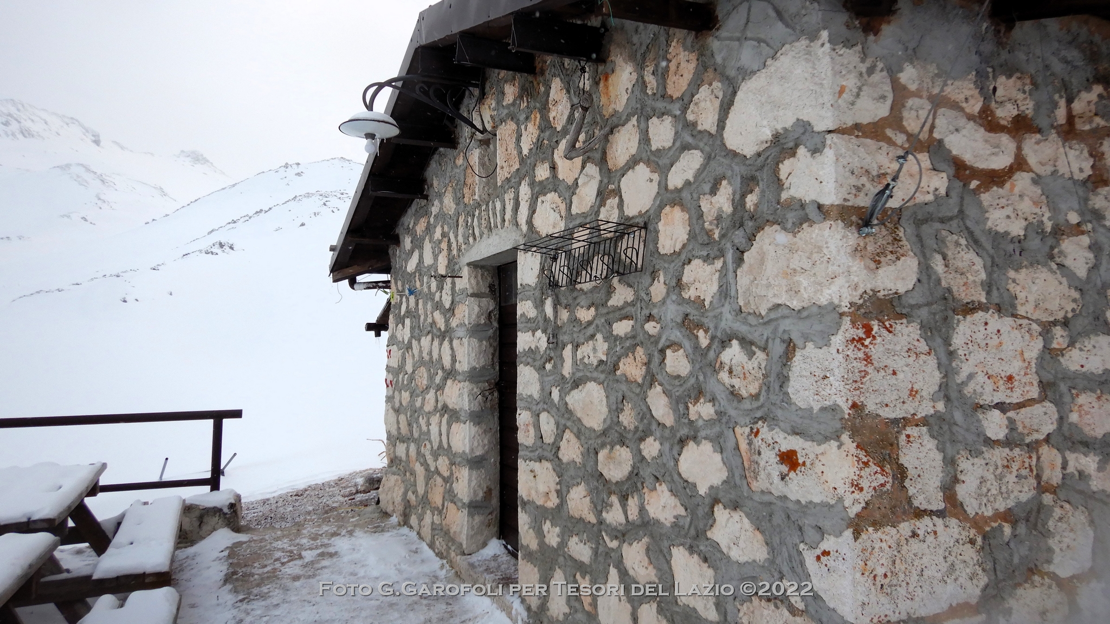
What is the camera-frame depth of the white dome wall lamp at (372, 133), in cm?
310.7
